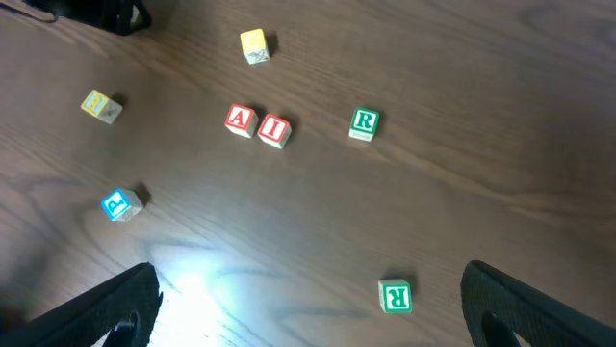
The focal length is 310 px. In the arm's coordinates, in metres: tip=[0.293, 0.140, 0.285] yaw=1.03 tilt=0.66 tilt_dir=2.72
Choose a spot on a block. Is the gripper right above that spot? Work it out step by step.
Block: pixel (122, 205)
Spot straight below the gripper: (327, 254)
Offset right in the image ≈ -0.251 m
Offset up in the image ≈ 0.056 m
Image right, in the arm's axes = (cos(yaw), sin(yaw)) = (cos(1.03), sin(1.03)) = (0.515, 0.857)
Image up, in the arm's axes = (-sin(yaw), cos(yaw)) = (-0.857, 0.515)
Move = offset right × image right + offset up × image up = -0.251 × (0.515, 0.857) + 0.056 × (-0.857, 0.515) = (-0.177, -0.186) m
New position = tip + move = (0.293, 0.140) + (-0.177, -0.186) = (0.116, -0.046) m
Length of the move = √((-0.177)² + (-0.186)²) = 0.257 m
Lined up (within 0.02 m)? 0.257 ≥ 0.02, so no
